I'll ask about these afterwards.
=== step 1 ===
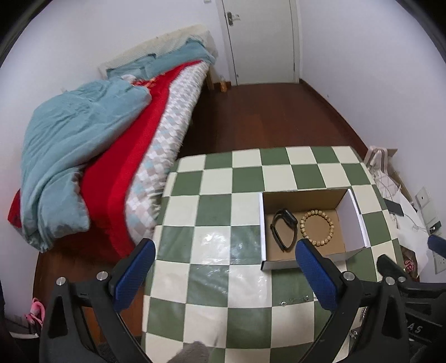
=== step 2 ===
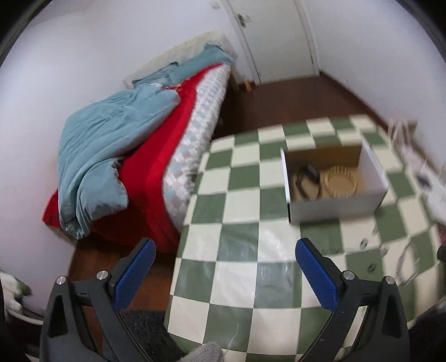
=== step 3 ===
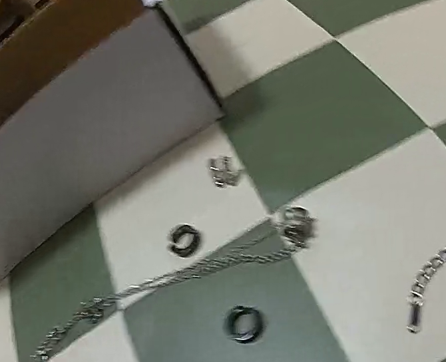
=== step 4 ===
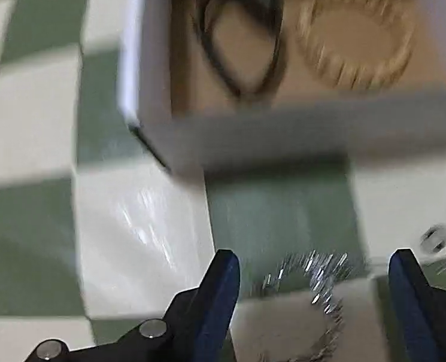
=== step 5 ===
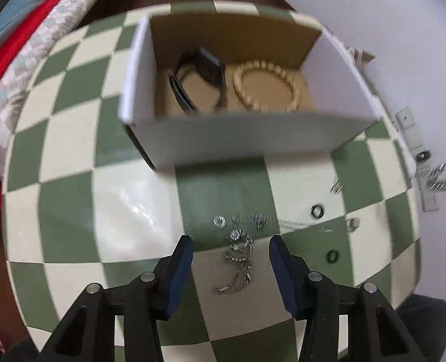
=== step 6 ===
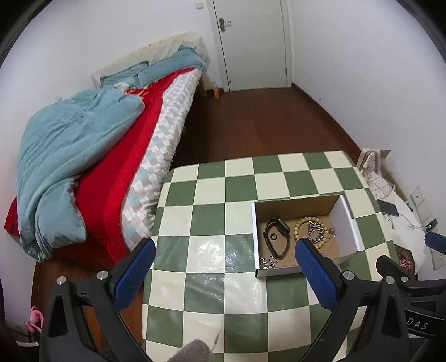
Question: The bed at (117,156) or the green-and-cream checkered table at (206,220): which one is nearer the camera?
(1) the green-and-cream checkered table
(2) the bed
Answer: (1) the green-and-cream checkered table

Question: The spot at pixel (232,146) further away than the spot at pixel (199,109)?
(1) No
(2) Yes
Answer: (1) No

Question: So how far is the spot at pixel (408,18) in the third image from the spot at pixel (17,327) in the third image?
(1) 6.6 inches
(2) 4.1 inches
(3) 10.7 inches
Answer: (3) 10.7 inches

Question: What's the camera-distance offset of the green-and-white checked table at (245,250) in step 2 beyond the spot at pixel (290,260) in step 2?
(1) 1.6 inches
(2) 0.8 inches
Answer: (1) 1.6 inches

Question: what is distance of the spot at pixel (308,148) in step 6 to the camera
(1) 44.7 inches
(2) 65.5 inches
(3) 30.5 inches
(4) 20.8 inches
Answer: (1) 44.7 inches

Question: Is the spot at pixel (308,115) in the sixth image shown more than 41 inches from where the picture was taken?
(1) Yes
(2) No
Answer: (1) Yes

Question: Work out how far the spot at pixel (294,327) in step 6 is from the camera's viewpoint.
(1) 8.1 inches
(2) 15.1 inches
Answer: (1) 8.1 inches

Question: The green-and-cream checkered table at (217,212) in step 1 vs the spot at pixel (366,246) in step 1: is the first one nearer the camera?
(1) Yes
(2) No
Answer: (2) No

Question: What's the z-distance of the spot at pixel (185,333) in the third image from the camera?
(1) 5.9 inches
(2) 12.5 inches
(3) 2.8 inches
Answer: (1) 5.9 inches

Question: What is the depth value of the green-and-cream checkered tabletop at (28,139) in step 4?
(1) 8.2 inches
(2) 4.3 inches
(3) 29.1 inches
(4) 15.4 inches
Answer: (1) 8.2 inches

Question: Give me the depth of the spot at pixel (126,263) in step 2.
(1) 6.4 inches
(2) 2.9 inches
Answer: (2) 2.9 inches

